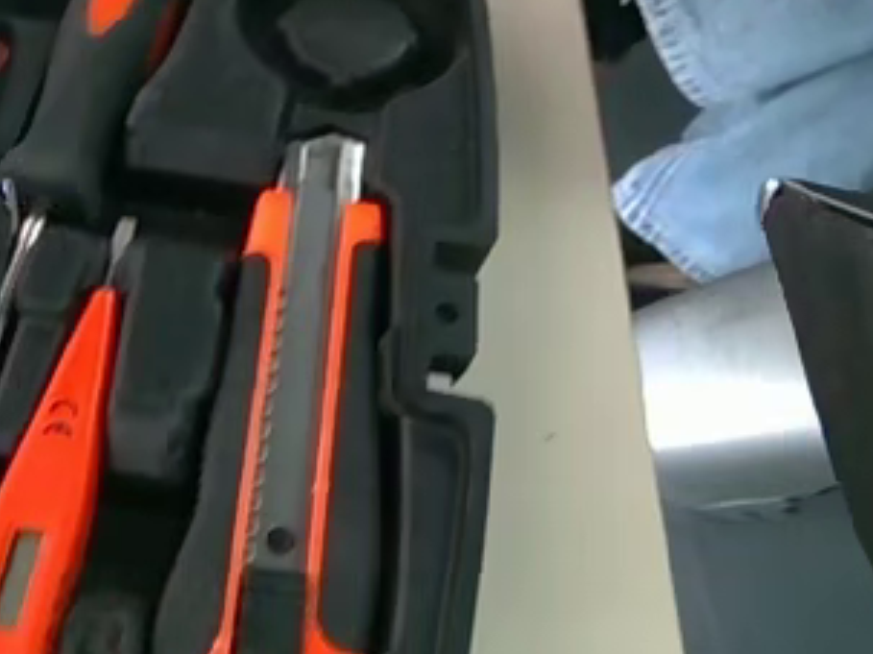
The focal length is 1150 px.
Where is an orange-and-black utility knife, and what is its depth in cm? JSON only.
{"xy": [263, 635], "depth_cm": 19.2}
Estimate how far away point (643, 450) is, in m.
0.243
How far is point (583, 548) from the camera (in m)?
0.228
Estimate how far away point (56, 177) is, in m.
0.243
